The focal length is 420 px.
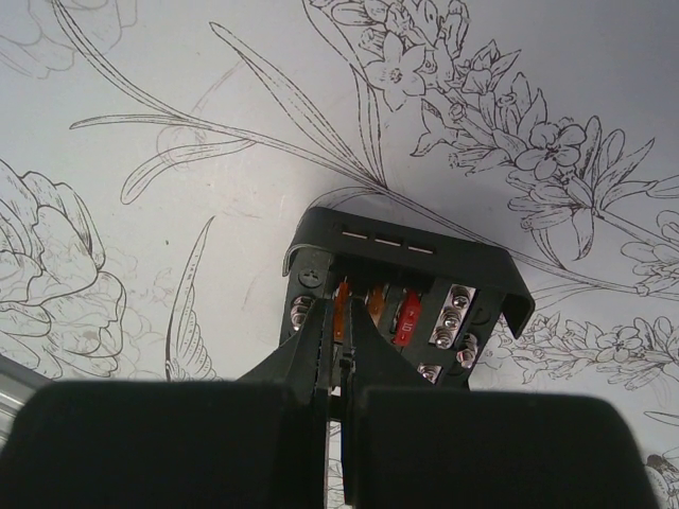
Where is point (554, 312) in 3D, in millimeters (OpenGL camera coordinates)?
(93, -24, -182)

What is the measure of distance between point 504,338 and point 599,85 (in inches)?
4.35

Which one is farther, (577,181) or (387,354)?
(577,181)

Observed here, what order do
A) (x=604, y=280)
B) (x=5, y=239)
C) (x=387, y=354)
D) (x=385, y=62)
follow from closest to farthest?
(x=387, y=354)
(x=385, y=62)
(x=604, y=280)
(x=5, y=239)

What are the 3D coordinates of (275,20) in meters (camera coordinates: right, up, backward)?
(-0.022, 0.078, -0.136)

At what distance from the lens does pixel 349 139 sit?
15.3cm

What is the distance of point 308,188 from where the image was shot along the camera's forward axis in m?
0.165

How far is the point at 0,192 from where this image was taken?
0.591 feet

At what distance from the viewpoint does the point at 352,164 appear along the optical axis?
6.23 inches

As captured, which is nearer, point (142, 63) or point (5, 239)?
point (142, 63)

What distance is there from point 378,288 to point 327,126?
0.062 metres

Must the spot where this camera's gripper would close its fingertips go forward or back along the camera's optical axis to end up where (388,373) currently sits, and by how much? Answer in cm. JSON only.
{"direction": "back", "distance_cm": 6.8}

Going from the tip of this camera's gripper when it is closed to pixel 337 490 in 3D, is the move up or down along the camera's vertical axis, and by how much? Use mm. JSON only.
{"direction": "down", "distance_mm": 133}

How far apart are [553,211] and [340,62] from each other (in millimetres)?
97

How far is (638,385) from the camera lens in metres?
0.198

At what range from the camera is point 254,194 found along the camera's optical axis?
168 millimetres

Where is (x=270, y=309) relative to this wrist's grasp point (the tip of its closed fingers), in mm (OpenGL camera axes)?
(-29, -7, -49)

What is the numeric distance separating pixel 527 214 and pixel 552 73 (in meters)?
0.051

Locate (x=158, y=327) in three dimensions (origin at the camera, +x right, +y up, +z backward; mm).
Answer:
(-94, -36, -211)

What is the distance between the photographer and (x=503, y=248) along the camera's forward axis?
16.9 cm

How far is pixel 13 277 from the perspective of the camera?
0.204 m

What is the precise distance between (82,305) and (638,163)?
0.252m

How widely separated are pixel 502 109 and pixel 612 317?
107mm

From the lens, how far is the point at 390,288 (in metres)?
0.154

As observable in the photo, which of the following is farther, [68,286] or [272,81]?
[68,286]

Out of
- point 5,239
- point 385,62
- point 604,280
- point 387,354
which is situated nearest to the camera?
point 387,354

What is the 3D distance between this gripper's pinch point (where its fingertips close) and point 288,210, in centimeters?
4.6
